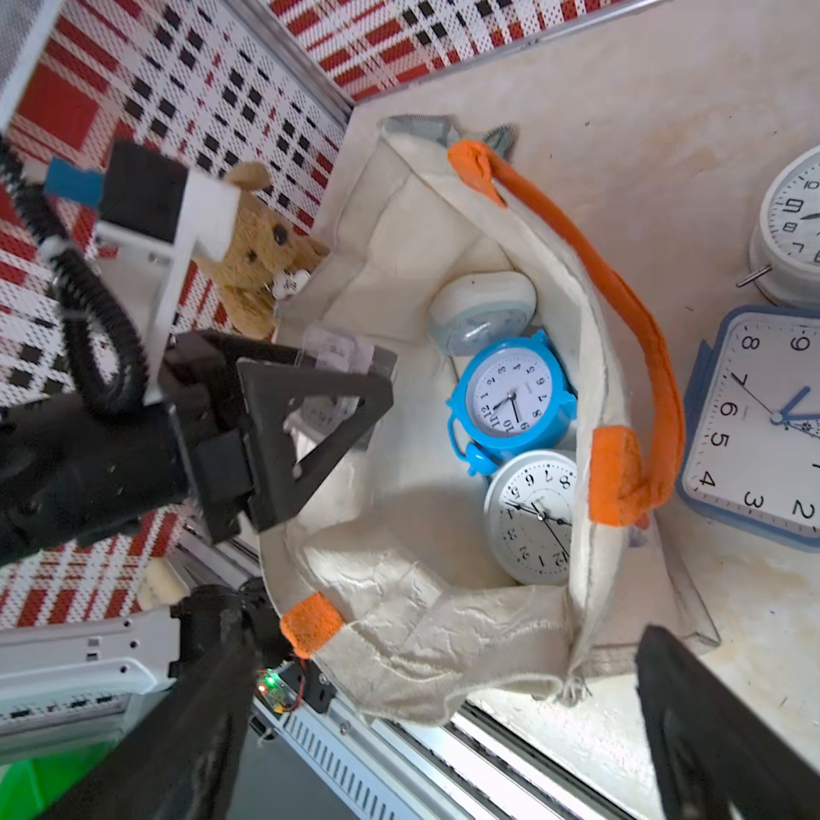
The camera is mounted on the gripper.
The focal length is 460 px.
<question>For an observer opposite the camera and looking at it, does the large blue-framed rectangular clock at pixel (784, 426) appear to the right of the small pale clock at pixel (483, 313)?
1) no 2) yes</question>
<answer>1</answer>
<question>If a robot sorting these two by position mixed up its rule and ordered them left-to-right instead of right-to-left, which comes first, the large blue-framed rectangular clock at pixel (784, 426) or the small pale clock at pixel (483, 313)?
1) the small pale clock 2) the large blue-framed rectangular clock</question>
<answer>1</answer>
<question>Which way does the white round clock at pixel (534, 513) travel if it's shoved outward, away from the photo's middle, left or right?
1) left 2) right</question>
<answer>2</answer>
